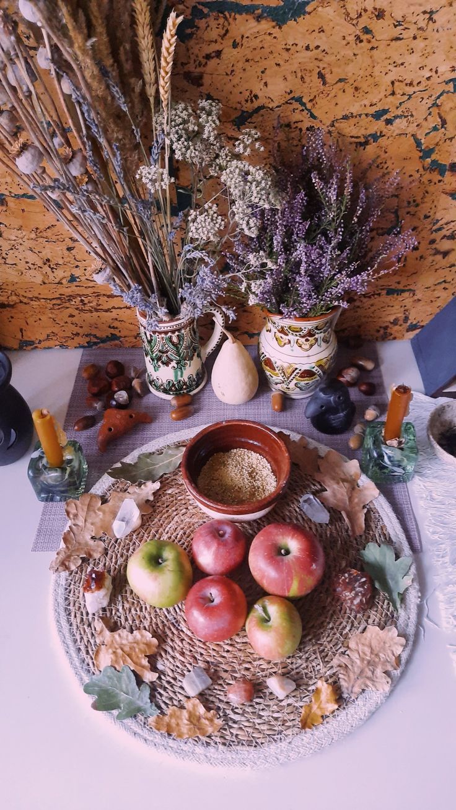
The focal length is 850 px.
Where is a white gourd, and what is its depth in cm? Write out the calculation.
Position in the image: (234, 373)
Endpoints: (229, 332), (236, 404)
Size in the image = sqrt((236 - 229)**2 + (404 - 332)**2) = 72 px
Physical size ~ 8.9 cm
Distance from the camera = focal length * physical size / size in the image = 850 * 8.9 / 72 = 105.1 cm
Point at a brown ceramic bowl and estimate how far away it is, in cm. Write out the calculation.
Position in the image: (230, 442)
Endpoints: (181, 463), (290, 465)
Size in the image = sqrt((290 - 181)**2 + (465 - 463)**2) = 109 px
Physical size ~ 12.0 cm
Distance from the camera = focal length * physical size / size in the image = 850 * 12.0 / 109 = 93.6 cm
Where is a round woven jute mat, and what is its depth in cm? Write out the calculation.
Position in the image: (237, 657)
Endpoints: (52, 599), (406, 657)
Size in the image = sqrt((406 - 52)**2 + (657 - 599)**2) = 359 px
Physical size ~ 36.6 cm
Distance from the camera = focal length * physical size / size in the image = 850 * 36.6 / 359 = 86.7 cm
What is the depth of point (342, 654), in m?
0.860
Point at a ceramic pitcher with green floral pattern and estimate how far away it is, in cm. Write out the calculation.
Position in the image: (176, 355)
Endpoints: (155, 395), (217, 310)
Size in the image = sqrt((217 - 155)**2 + (395 - 310)**2) = 105 px
Physical size ~ 12.9 cm
Distance from the camera = focal length * physical size / size in the image = 850 * 12.9 / 105 = 104.4 cm
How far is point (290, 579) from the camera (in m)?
0.852
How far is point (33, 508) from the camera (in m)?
0.993
